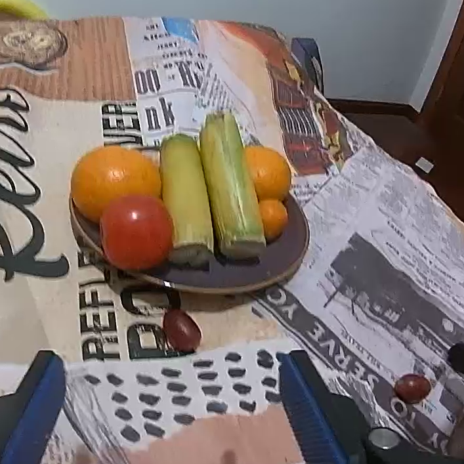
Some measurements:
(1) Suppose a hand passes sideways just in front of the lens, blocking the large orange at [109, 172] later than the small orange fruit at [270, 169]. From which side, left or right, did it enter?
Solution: Right
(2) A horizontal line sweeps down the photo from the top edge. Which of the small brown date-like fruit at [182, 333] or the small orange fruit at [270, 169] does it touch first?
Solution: The small orange fruit
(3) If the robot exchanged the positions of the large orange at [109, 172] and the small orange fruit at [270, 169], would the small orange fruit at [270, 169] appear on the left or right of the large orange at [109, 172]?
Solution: Left
